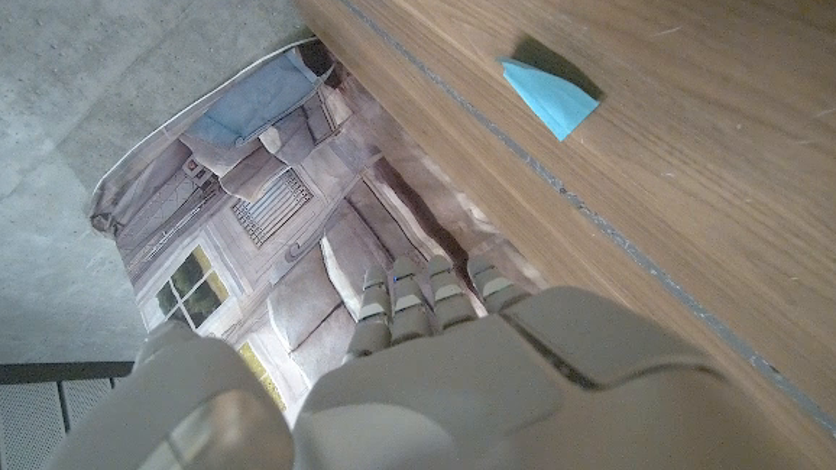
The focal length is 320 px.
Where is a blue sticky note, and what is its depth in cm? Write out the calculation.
Position in the image: (560, 103)
Opposite edges: (520, 62), (580, 122)
Apparent span = √((580 - 520)² + (122 - 62)²) = 85 px
Physical span ≈ 6.5 cm
Distance from the camera = focal length × physical span / apparent span = 320 × 6.5 / 85 = 24.5 cm
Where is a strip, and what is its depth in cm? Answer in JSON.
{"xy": [744, 349], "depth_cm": 25.8}
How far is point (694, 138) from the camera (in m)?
0.183
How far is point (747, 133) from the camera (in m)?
0.160
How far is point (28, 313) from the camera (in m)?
1.081
